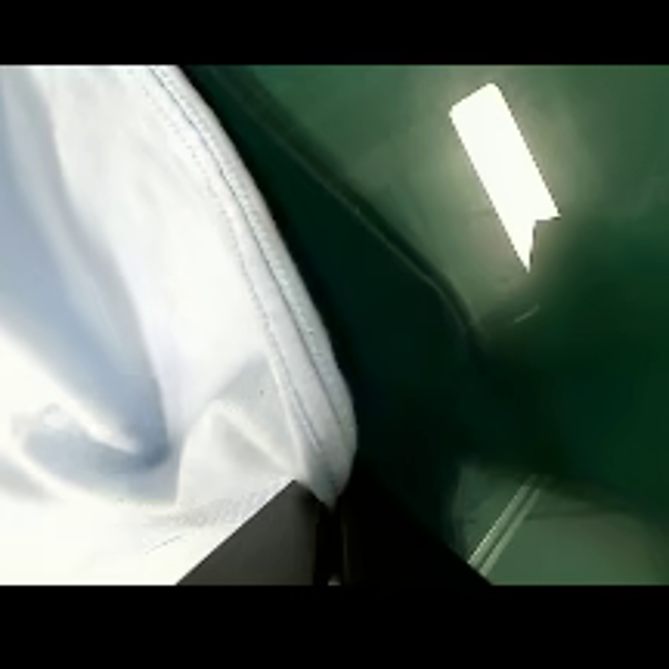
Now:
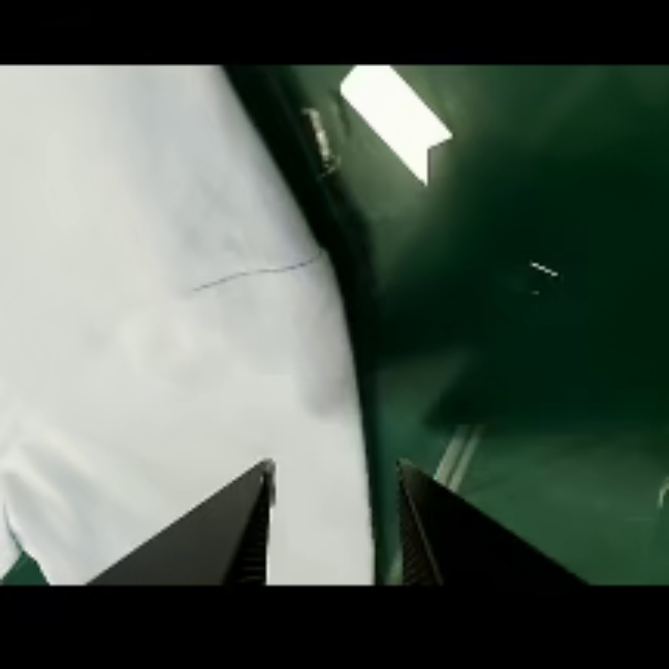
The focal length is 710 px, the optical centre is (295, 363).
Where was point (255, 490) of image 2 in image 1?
on the gripper
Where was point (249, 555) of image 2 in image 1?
on the gripper
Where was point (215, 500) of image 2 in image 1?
on the gripper
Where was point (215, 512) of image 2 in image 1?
on the gripper
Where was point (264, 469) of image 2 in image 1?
on the gripper
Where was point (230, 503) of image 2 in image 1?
on the gripper
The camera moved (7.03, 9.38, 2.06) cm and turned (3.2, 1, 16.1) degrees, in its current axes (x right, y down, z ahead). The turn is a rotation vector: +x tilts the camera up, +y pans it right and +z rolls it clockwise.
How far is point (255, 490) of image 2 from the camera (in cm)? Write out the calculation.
Match in image 1: it moves with the camera, so can't triangulate
Depth ≈ 14.6 cm
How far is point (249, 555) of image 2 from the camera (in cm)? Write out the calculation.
Match in image 1: it moves with the camera, so can't triangulate
Depth ≈ 14.1 cm
